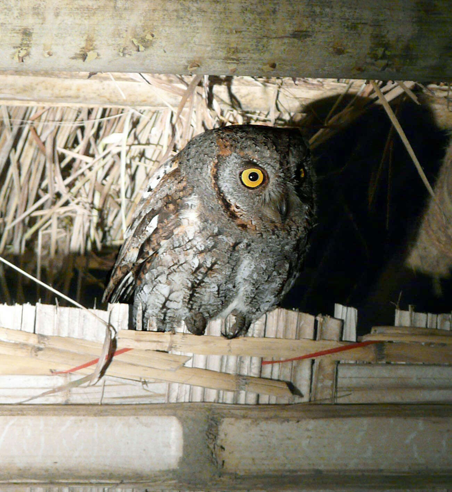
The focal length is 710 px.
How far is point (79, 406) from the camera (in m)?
0.48
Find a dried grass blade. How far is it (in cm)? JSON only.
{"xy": [403, 140], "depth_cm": 48.7}
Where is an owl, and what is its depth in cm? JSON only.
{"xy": [218, 229], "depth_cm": 53.2}
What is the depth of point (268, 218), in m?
0.53
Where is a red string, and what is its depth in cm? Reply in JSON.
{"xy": [323, 352], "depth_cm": 48.7}
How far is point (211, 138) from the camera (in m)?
0.53
